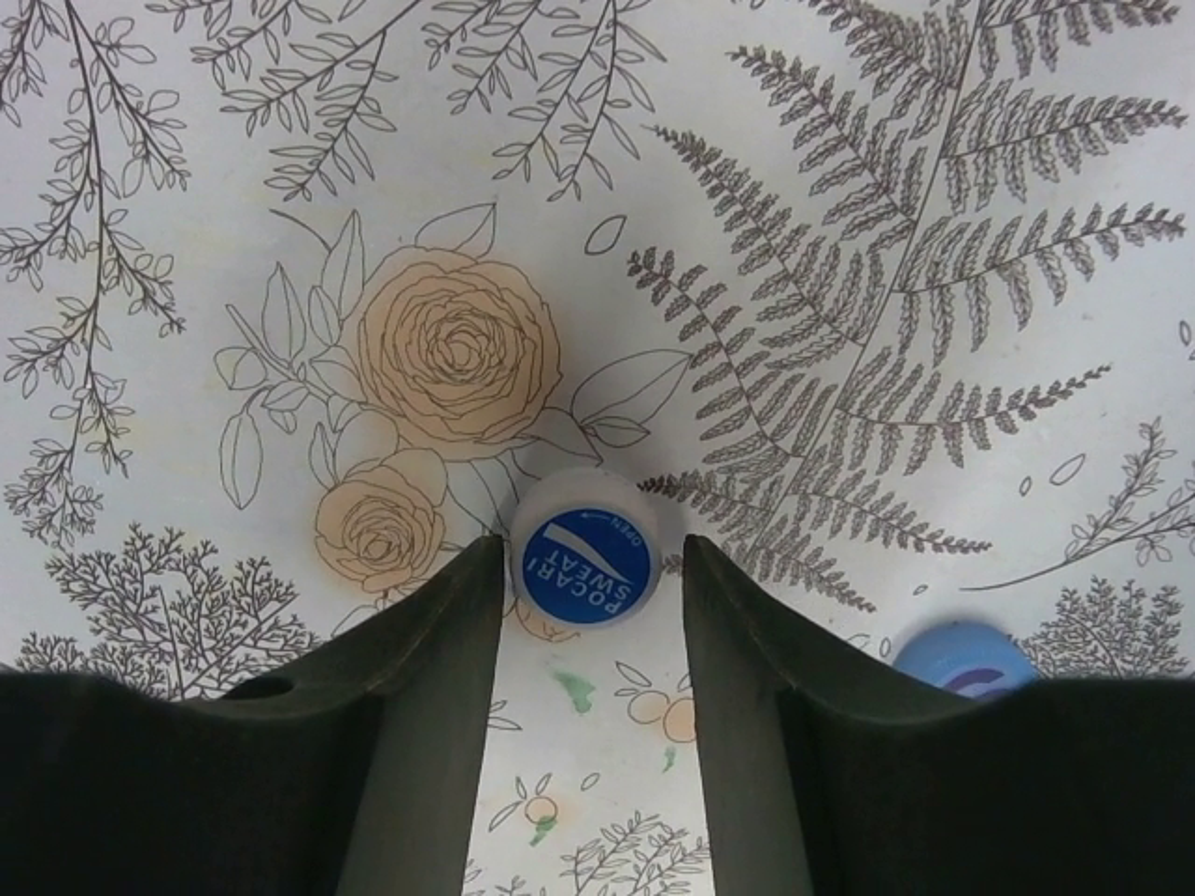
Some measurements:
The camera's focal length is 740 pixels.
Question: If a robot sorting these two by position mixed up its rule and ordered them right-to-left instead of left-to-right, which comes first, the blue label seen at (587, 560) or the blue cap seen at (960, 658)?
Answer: the blue cap

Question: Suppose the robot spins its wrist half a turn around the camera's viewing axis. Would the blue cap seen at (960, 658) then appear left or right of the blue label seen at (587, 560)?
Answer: left

